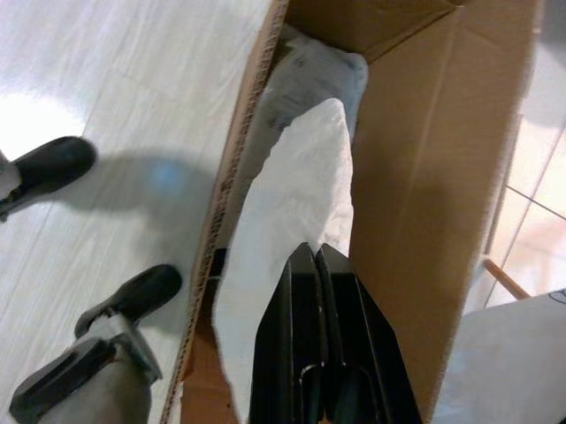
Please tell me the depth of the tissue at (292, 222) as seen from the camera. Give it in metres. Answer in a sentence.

The tissue at (292, 222) sits about 0.125 m away.

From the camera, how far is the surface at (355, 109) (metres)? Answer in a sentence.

The camera is 0.524 m from the surface at (355, 109).

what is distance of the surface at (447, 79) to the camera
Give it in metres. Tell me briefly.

Depth: 0.355 m.

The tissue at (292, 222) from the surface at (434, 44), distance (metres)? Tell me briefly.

Around 0.353 m.

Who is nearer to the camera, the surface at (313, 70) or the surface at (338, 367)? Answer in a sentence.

It looks like the surface at (338, 367) is nearer.

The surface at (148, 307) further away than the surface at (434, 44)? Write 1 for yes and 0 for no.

1

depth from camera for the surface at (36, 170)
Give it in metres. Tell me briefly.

0.528 m from the camera.

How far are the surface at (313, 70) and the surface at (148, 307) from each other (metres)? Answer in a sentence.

It's about 0.438 m.

